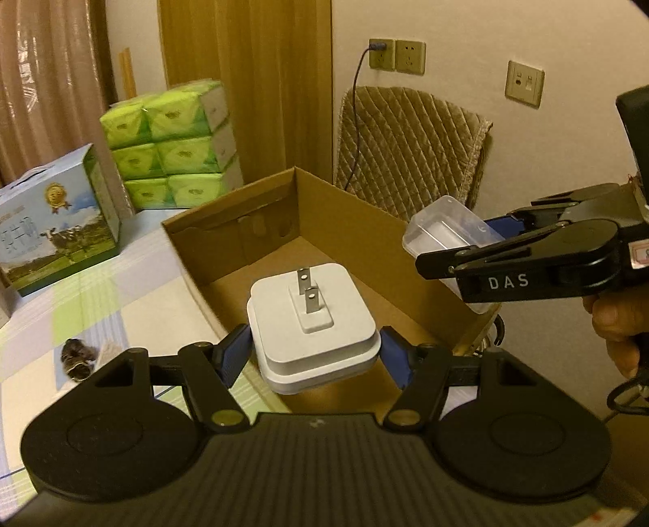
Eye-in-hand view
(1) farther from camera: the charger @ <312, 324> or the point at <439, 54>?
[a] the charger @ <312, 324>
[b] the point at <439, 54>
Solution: [b]
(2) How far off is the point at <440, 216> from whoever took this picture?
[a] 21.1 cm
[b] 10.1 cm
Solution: [a]
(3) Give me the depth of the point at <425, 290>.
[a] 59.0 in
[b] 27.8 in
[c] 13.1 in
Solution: [c]
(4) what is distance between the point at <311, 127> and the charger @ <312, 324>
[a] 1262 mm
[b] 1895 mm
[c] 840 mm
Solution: [c]
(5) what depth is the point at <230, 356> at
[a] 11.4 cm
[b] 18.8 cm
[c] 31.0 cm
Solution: [a]
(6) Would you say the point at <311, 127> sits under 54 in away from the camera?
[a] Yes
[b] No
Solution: [a]
